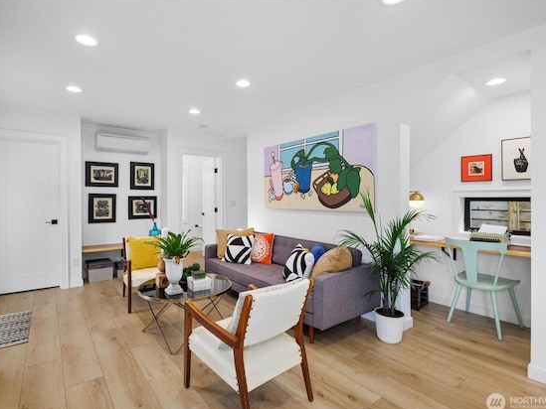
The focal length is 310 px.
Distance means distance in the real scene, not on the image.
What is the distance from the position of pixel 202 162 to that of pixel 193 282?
4781 millimetres

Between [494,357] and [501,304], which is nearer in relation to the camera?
[494,357]

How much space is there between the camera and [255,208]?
484 cm

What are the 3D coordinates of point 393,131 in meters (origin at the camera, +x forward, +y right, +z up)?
(3.06, 1.17, 0.72)

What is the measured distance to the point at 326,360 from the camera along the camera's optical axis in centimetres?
243

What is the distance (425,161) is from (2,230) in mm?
5479

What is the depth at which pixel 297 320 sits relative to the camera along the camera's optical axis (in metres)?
1.91

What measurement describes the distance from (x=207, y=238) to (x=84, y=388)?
4638 mm

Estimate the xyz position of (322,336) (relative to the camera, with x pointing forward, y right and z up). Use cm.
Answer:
(288, 46, -123)

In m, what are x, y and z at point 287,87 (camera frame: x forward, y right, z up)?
(3.35, 0.16, 1.27)

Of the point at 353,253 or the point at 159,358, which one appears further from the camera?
the point at 353,253

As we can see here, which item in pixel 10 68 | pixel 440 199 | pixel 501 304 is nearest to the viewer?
pixel 10 68

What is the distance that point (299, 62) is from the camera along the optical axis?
2.73 metres

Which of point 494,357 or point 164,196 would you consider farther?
point 164,196

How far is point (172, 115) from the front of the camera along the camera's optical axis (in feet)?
14.5

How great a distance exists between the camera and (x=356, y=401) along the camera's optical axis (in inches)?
76.8

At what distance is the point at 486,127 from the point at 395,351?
8.63 ft

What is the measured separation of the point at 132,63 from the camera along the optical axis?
8.78 feet

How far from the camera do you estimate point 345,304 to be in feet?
9.23

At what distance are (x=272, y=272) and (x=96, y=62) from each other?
8.86 feet

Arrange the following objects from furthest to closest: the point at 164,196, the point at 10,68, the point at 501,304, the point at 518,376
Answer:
the point at 164,196
the point at 501,304
the point at 10,68
the point at 518,376

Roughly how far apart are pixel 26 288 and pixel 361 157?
4636 mm

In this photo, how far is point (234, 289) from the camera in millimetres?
3583
